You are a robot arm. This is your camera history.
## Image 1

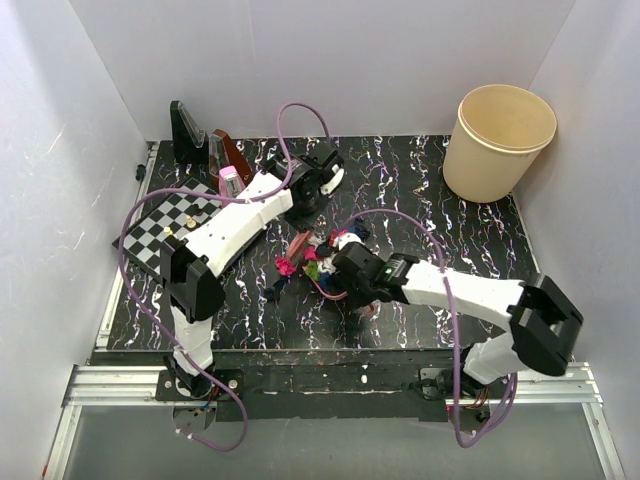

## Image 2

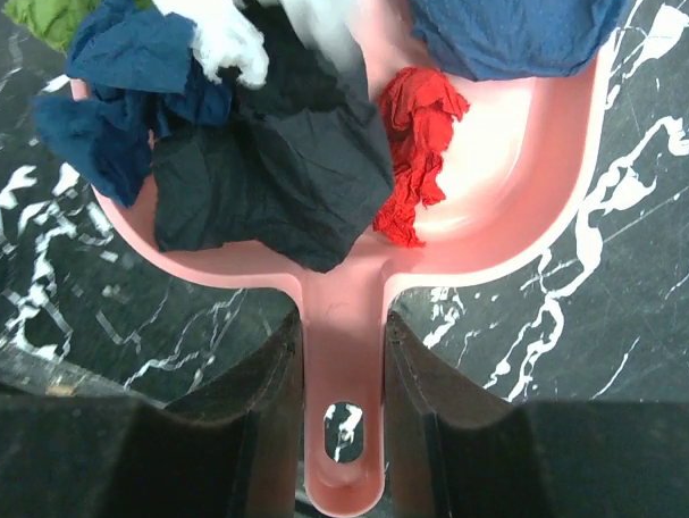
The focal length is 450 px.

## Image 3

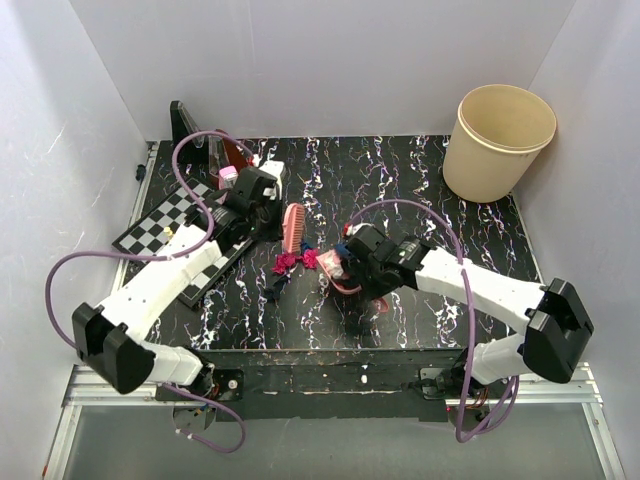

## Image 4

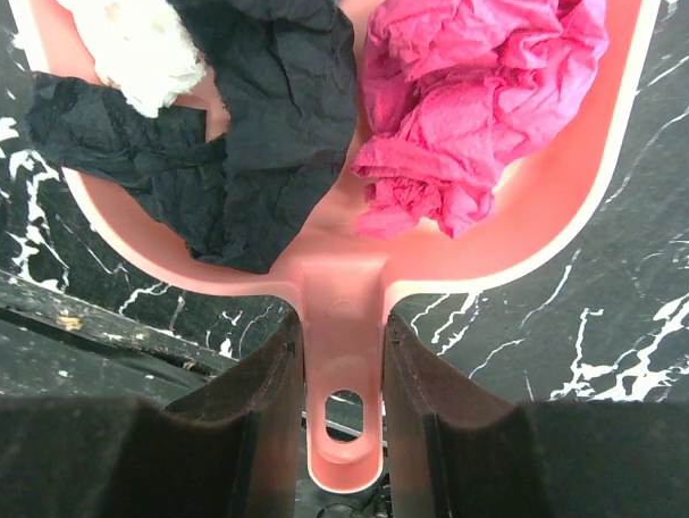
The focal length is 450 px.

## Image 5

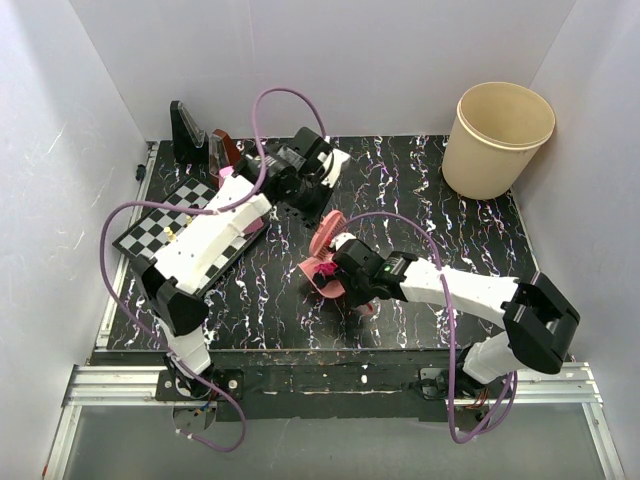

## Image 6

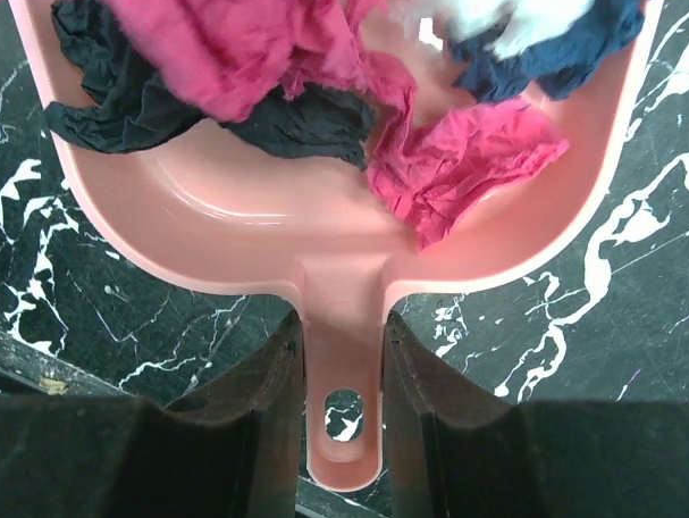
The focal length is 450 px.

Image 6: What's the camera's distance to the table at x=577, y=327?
Roughly 20.5 cm from the viewpoint.
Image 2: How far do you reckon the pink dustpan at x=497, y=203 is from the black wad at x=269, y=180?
Roughly 8.0 cm in a straight line.
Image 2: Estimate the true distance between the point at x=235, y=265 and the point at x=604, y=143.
~15.7 cm
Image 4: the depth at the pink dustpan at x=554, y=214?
The camera is 12.3 cm from the pink dustpan at x=554, y=214.
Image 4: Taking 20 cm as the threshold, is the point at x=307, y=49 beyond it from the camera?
No.
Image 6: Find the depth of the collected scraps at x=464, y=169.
The camera is 12.9 cm from the collected scraps at x=464, y=169.
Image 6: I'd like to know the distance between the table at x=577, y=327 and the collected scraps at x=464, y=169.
Roughly 12.1 cm in a straight line.
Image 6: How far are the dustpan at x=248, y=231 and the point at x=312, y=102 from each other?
roughly 5.0 cm
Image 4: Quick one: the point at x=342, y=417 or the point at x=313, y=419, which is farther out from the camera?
The point at x=342, y=417 is more distant.
